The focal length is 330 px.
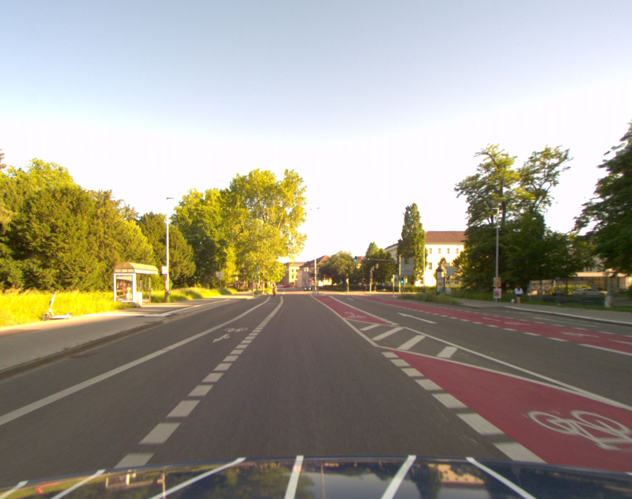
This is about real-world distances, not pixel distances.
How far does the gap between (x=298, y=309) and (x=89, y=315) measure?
36.4ft

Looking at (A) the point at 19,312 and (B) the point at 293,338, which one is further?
(A) the point at 19,312

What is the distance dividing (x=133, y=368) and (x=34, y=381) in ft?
5.46

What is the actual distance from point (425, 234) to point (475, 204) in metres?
38.0

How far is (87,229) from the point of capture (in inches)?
1751

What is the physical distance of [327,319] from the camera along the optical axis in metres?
15.1

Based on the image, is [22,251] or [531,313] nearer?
[531,313]

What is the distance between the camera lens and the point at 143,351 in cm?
833

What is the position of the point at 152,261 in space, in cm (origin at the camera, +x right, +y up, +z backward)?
(-2710, -208, -5342)

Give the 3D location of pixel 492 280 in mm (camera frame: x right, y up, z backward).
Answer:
(19776, -3710, -38287)

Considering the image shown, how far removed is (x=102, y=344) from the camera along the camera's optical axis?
8.79 meters

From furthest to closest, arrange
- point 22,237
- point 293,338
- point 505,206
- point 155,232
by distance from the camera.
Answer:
point 155,232 → point 22,237 → point 505,206 → point 293,338

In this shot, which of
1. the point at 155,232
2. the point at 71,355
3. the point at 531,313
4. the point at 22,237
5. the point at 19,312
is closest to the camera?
the point at 71,355

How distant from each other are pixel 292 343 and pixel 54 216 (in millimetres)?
46868

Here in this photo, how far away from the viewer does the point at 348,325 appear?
1281cm

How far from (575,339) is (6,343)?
53.9 feet

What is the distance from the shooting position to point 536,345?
29.2ft

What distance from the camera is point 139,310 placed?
723 inches

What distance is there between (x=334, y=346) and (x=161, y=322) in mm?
8696

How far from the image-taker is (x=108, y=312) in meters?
17.1

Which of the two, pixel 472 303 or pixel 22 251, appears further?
pixel 22 251

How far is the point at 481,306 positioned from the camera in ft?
85.9

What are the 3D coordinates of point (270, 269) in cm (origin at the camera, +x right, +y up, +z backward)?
(-938, -430, -6617)
